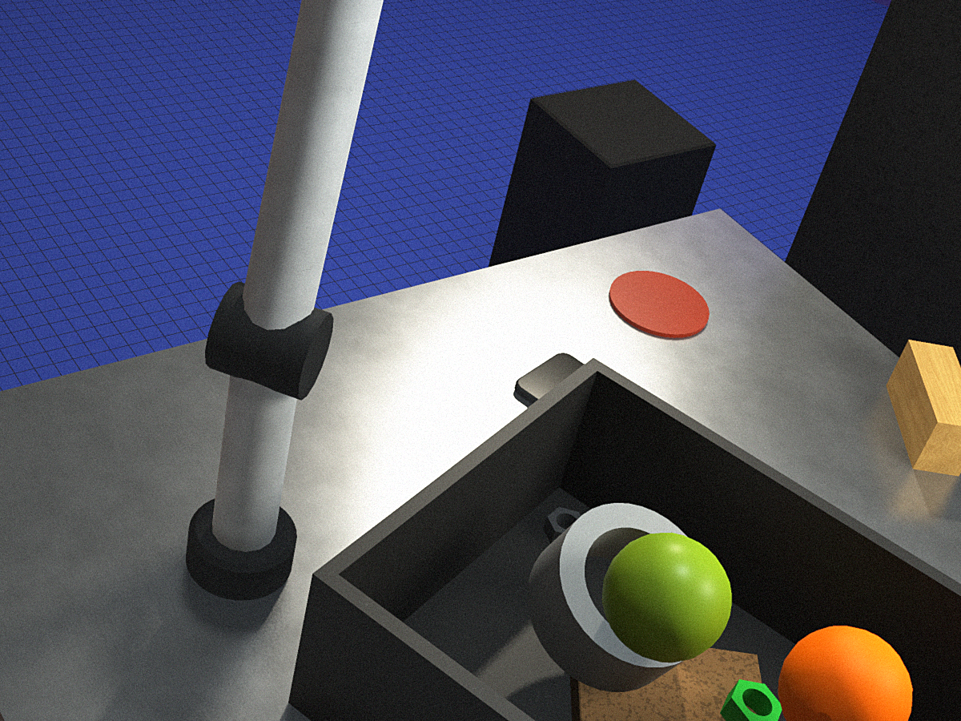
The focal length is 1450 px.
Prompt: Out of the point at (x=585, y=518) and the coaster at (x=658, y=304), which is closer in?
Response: Should be the point at (x=585, y=518).

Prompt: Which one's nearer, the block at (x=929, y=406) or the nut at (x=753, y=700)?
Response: The nearer one is the nut.

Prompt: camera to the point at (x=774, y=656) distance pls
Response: The camera is 1010 mm from the point at (x=774, y=656).

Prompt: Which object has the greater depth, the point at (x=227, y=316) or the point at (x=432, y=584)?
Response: Looks like the point at (x=432, y=584).

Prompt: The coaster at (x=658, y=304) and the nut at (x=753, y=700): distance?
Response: Approximately 462 mm.

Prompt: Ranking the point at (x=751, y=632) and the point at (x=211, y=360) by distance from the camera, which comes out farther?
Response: My answer is the point at (x=751, y=632).

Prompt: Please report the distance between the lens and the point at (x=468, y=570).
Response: It's roughly 1015 mm from the lens.

